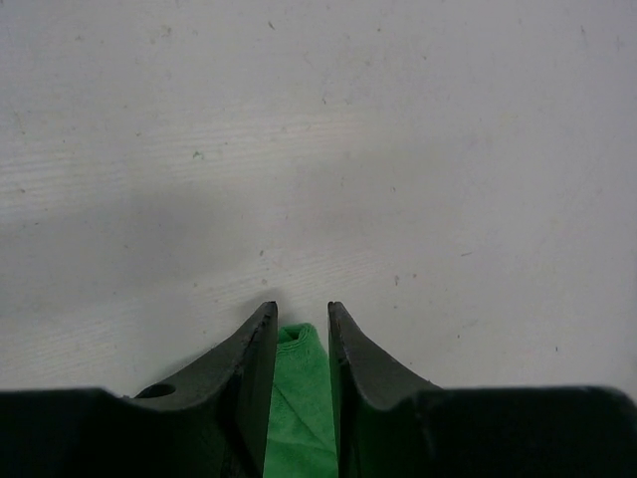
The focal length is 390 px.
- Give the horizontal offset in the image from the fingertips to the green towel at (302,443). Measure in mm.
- left 8 millimetres
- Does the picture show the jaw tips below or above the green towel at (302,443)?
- above
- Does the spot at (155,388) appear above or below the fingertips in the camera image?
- below
